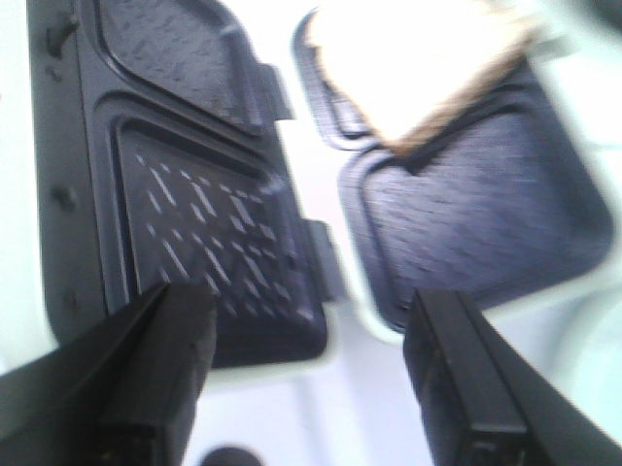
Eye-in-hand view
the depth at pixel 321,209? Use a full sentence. The distance from the camera to pixel 321,209 comes out to 0.309 m.
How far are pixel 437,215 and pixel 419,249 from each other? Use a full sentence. A string stretched from pixel 437,215 to pixel 419,249 would measure 0.024 m.
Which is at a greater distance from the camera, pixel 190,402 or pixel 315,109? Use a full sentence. When pixel 190,402 and pixel 315,109 are compared by camera distance, the farther is pixel 315,109.
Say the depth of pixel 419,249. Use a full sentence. The camera is separated from pixel 419,249 by 0.288 m.
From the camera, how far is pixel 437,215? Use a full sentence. The z-distance from the camera to pixel 437,215 is 0.289 m.
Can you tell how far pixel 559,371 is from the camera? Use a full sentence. Pixel 559,371 has a depth from the camera of 0.278 m.
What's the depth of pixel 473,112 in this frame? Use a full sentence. The picture puts pixel 473,112 at a depth of 0.295 m.
